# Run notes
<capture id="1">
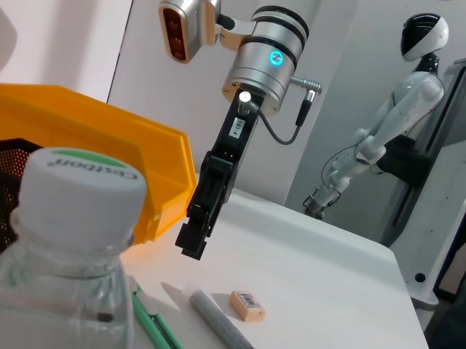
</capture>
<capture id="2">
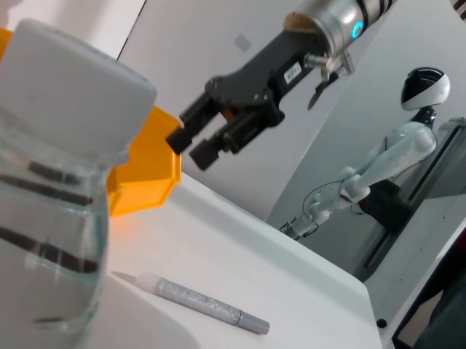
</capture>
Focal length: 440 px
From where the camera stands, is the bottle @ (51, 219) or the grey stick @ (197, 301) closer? bottle
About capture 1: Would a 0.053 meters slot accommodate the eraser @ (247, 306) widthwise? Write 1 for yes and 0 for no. 1
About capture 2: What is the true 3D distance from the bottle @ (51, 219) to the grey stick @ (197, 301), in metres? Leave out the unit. 0.315
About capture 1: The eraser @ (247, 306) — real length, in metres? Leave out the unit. 0.036
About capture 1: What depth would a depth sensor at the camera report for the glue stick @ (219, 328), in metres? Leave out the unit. 0.375
